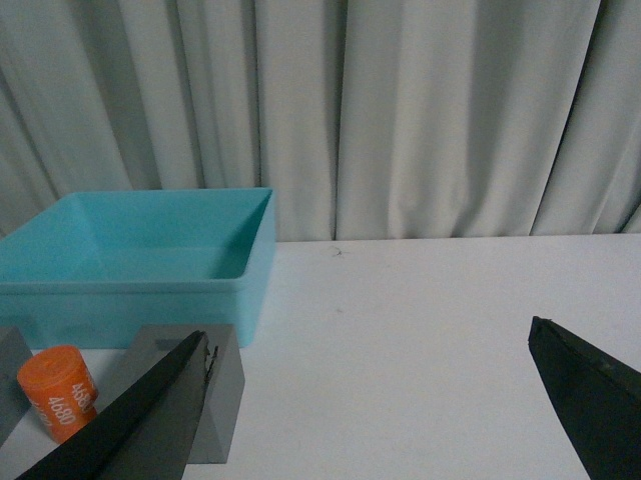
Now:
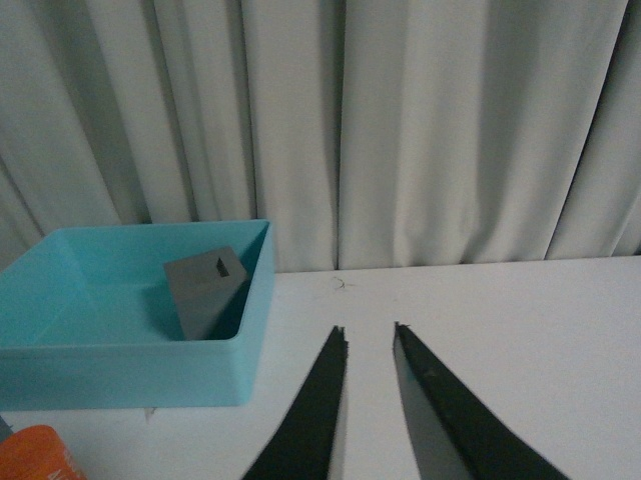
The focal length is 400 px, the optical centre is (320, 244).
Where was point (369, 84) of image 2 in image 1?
[368, 60]
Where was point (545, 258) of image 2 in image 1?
[530, 234]
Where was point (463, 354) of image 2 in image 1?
[449, 312]
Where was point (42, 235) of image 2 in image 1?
[57, 198]
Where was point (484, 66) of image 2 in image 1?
[474, 47]
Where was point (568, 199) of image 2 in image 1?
[551, 177]
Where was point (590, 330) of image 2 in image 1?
[567, 295]
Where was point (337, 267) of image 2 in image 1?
[334, 237]
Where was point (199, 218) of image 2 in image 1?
[207, 187]
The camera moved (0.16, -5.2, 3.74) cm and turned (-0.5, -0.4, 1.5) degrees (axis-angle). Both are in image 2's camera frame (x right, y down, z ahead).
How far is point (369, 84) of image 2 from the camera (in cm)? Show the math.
Same point in image 1: (368, 60)
Lens distortion: small
Corrected for the turn = (368, 60) rotated by (0.5, 0.4, -1.5) degrees = (366, 54)
Shift in y = 54 − 84 = -30 px
Pixels from centre = 54 − 244 = -190 px
Depth = (focal length × move down − pixels from centre × move ahead) ÷ shift = (400 × (-5.2) − (-190) × 3.74) ÷ (-30) = (-2080 − (-710.6)) ÷ (-30) = -1369.4 ÷ (-30) = 45.6 cm
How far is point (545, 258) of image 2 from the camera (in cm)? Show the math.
Same point in image 1: (530, 234)
Lens distortion: small
Corrected for the turn = (530, 234) rotated by (0.5, 0.4, -1.5) degrees = (533, 225)
Shift in y = 225 − 258 = -33 px
Pixels from centre = 225 − 244 = -19 px
Depth = (focal length × move down − pixels from centre × move ahead) ÷ shift = (400 × (-5.2) − (-19) × 3.74) ÷ (-33) = (-2080 − (-71.06)) ÷ (-33) = -2008.94 ÷ (-33) = 60.9 cm
